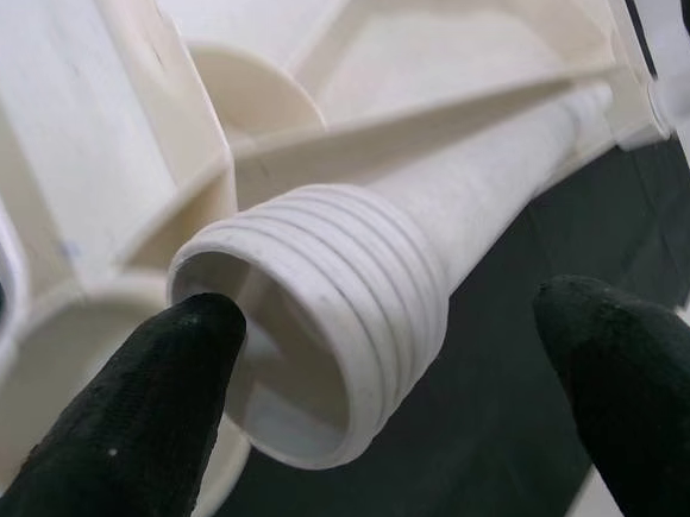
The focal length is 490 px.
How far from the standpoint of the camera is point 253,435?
0.11m

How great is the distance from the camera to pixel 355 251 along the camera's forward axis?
89 mm

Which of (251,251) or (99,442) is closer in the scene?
(99,442)

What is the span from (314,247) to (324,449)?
0.135 feet

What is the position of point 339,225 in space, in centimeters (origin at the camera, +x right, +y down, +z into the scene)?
(-0.1, -0.6, 9.2)

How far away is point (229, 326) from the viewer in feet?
0.29

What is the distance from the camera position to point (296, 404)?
10.3 centimetres

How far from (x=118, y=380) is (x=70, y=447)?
0.01 m

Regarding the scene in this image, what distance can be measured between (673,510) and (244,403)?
0.08 meters

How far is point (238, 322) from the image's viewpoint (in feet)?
0.30

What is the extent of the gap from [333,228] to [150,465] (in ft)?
0.16

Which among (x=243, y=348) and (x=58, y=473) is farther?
(x=243, y=348)

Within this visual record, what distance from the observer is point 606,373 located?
7.3 centimetres

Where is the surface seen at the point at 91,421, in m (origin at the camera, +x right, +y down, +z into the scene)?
(-0.032, 0.020, 0.062)

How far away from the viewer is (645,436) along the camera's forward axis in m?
0.07

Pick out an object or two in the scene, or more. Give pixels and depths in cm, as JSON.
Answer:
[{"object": "white leg", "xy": [365, 314], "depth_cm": 8.5}]

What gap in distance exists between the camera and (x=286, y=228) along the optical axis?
89 millimetres
